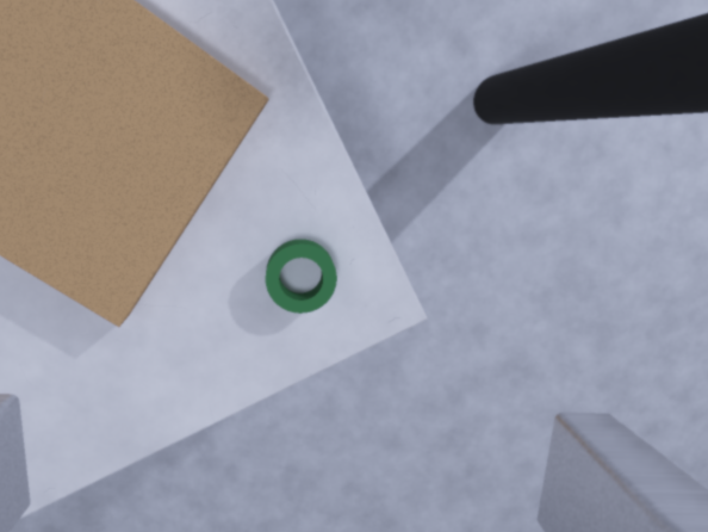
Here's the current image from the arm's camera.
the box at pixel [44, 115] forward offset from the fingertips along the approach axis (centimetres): 27.2
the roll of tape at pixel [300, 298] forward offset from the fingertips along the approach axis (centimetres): 29.1
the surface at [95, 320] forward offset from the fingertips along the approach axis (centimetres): 30.2
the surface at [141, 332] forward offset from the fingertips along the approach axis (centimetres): 30.3
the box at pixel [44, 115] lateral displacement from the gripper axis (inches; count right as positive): -6.3
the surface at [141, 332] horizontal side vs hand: left
